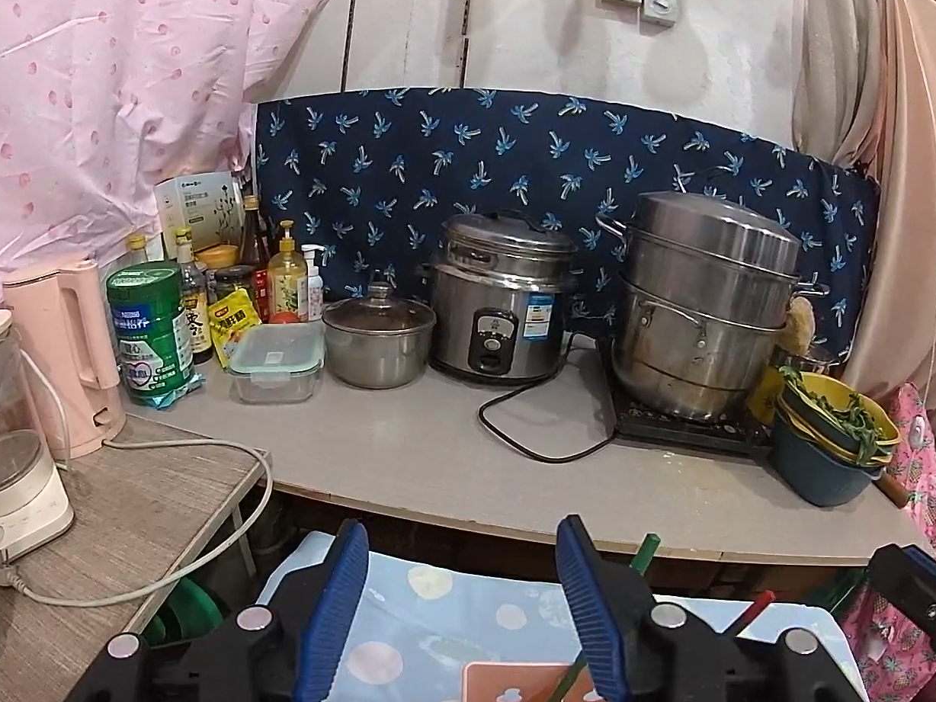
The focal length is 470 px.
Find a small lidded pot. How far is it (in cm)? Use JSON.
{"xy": [379, 341], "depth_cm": 71.5}
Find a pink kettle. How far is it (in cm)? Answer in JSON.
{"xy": [71, 344], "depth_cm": 41.1}
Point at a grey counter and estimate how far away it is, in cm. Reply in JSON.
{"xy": [429, 459], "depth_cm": 60.4}
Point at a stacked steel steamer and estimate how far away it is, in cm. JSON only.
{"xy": [707, 306], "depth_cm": 57.2}
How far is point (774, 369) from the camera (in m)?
0.708
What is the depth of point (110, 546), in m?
0.358
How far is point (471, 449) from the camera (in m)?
0.636
